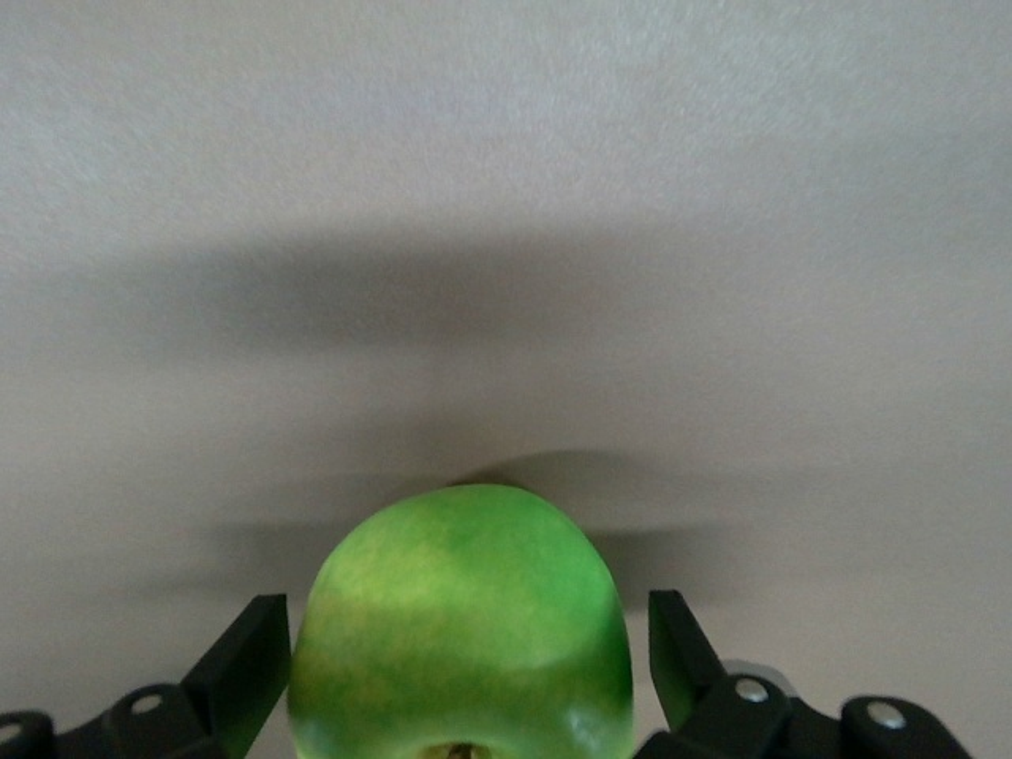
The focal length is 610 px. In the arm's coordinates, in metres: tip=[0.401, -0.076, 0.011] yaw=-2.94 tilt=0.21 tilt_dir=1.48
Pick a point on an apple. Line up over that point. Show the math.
Apple: pixel (462, 625)
Spot straight below the gripper: (475, 565)
Offset right in the picture ≈ 0.003 m
Offset up in the picture ≈ 0.027 m (measured in the arm's xy plane; from this camera angle, the point appears below the landing spot)
Picture right, in the arm's axes = (cos(yaw), sin(yaw)) = (cos(-2.94), sin(-2.94)) = (-0.980, -0.200)
Picture up, in the arm's axes = (-sin(yaw), cos(yaw)) = (0.200, -0.980)
Move = offset right × picture right + offset up × picture up = 0.003 × (-0.980, -0.200) + 0.027 × (0.200, -0.980) = (0.002, -0.027) m
Target = tip + move = (0.401, -0.076) + (0.002, -0.027) = (0.403, -0.103) m
Length of the move = √(0.002² + (-0.027)²) = 0.027 m
Lined up to begin with (within 0.02 m)? 0.027 ≥ 0.02, so no
